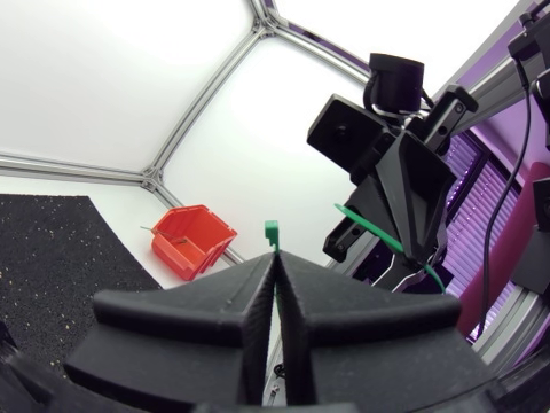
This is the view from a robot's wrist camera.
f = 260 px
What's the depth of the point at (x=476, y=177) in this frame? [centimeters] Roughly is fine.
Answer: Estimated at 209 cm.
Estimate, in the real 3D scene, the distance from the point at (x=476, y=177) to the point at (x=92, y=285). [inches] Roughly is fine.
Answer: Straight line: 117 in.
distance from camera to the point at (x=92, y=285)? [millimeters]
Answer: Close to 355 mm.
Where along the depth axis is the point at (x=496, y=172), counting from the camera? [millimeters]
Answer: That's 2085 mm.
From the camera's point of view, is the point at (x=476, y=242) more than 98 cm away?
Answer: Yes
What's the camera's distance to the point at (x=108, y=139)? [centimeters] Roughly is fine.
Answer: It's 64 cm away.
